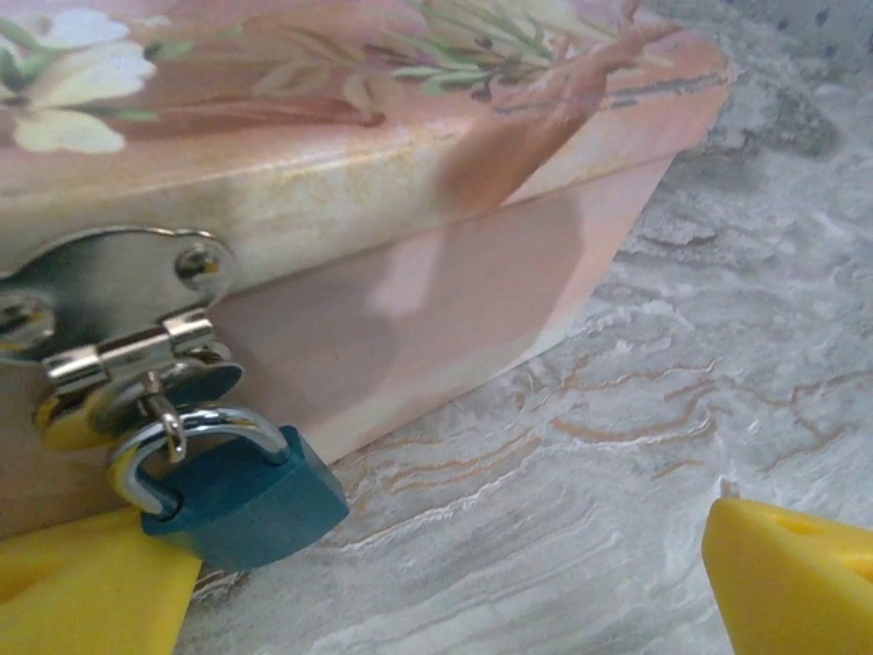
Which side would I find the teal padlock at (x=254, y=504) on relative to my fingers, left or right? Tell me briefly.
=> Easy: left.
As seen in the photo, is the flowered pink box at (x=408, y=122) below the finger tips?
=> No.
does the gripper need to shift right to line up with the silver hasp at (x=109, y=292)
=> no
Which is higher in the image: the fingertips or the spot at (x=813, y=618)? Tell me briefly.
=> In the image, the fingertips appear higher than the spot at (x=813, y=618).
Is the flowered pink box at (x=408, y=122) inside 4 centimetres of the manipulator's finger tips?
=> no
